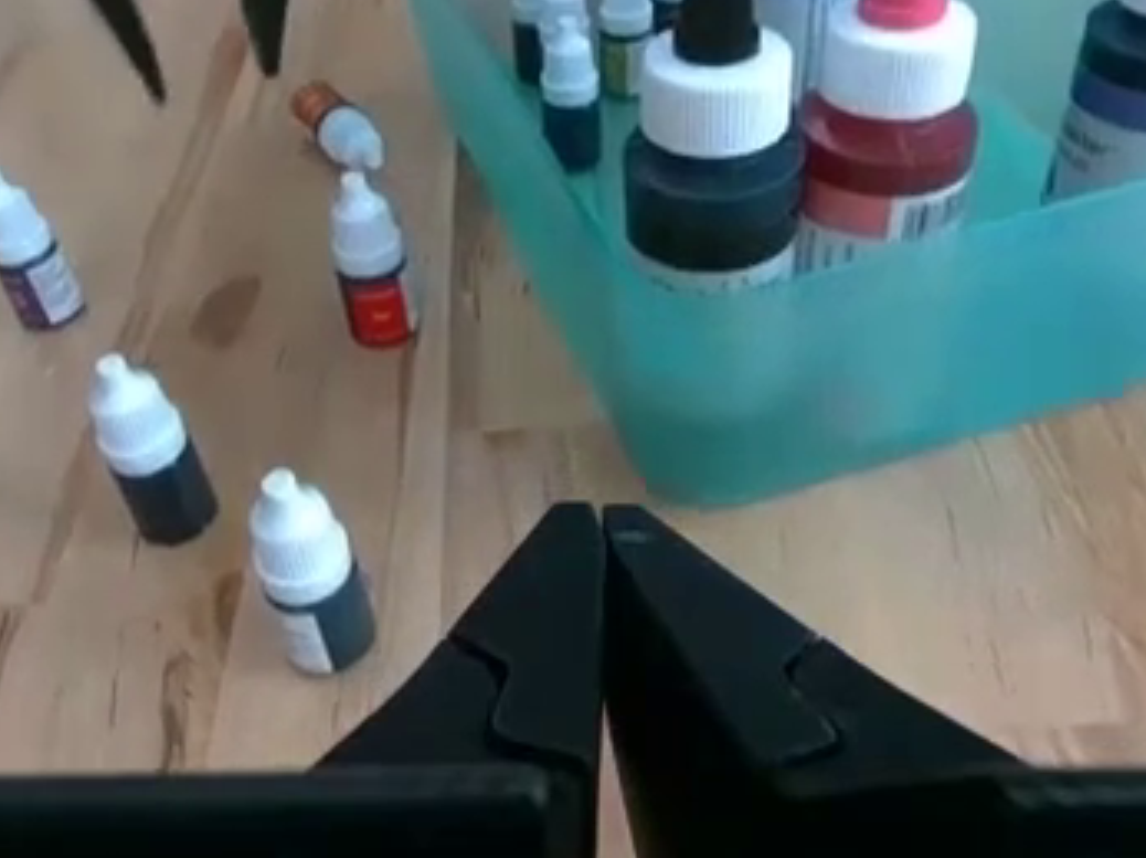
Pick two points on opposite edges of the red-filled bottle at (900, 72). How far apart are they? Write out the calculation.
Actual size ≈ 2.6 cm
Edge pixels: (824, 70), (970, 74)
Size in pixels = √((970 − 824)² + (74 − 70)²) = 146 px
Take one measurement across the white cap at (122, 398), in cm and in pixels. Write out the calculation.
Actual size ≈ 2.6 cm
Edge pixels: (103, 360), (158, 469)
Size in pixels = √((158 − 103)² + (469 − 360)²) = 122 px
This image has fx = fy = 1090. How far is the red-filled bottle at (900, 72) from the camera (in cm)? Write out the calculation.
Depth = focal length × actual size / size in pixels = 1090 × 2.6 / 146 = 19.4 cm
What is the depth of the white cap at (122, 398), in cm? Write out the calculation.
Depth = focal length × actual size / size in pixels = 1090 × 2.6 / 122 = 23.2 cm
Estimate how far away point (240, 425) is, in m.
0.276
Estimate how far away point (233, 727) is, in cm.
21.2
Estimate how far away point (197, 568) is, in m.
0.242
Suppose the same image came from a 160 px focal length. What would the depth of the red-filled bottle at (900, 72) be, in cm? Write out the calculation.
Depth = focal length × actual size / size in pixels = 160 × 2.6 / 146 = 2.8 cm
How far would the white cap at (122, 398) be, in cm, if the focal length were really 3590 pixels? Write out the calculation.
Depth = focal length × actual size / size in pixels = 3590 × 2.6 / 122 = 76.5 cm
